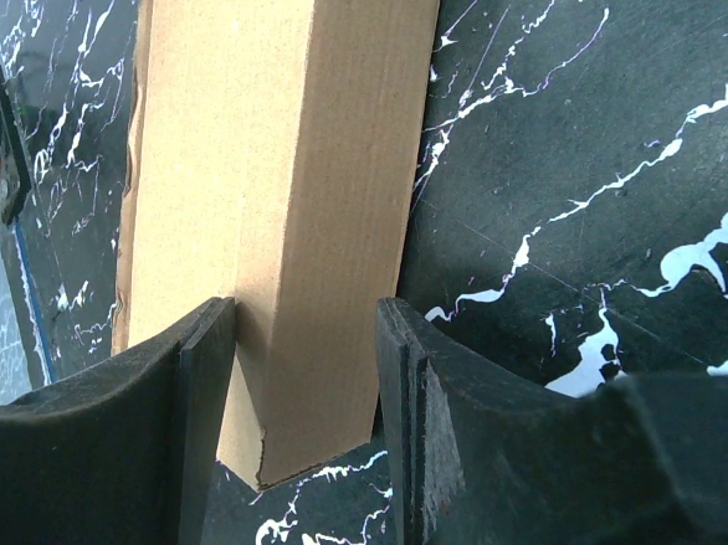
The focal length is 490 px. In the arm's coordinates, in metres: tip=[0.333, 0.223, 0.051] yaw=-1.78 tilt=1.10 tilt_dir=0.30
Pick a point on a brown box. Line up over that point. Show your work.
Brown box: pixel (282, 60)
Going straight down, the gripper lands at: (304, 306)
Offset right in the picture: about 0.009 m (as if seen from straight overhead; perspective puts the point's pixel left of the landing spot)
Offset up in the picture: about 0.067 m
Picture right, in the arm's axes = (cos(yaw), sin(yaw)) = (cos(-1.78), sin(-1.78)) = (-0.208, -0.978)
Picture up, in the arm's axes = (-sin(yaw), cos(yaw)) = (0.978, -0.208)
Move = offset right * picture right + offset up * picture up = 0.009 * (-0.208, -0.978) + 0.067 * (0.978, -0.208) = (0.064, -0.023) m
New position = tip + move = (0.333, 0.223) + (0.064, -0.023) = (0.397, 0.200) m
Distance to move = sqrt(0.064^2 + (-0.023)^2) = 0.068 m
Lined up to begin with (within 0.02 m)? 0.068 >= 0.02, so no
